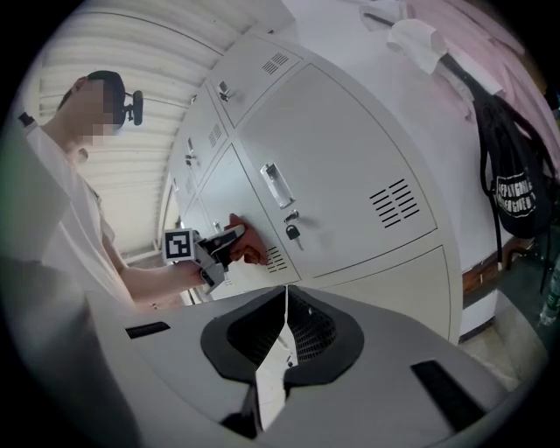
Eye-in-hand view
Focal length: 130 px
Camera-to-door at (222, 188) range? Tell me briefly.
39.0 cm or so.
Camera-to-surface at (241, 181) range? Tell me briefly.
33.9 cm or so.
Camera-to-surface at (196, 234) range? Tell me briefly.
26.0 cm or so.
